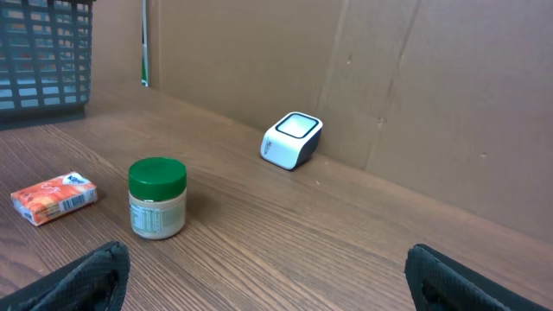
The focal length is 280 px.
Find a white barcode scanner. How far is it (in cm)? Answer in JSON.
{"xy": [290, 139], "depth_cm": 56.7}
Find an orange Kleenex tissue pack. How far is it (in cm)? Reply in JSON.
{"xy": [58, 195], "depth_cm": 35.3}
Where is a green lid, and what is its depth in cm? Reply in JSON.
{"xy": [156, 173], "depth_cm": 33.0}
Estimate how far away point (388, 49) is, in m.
0.548
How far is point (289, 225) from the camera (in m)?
0.416
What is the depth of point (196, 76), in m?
0.894
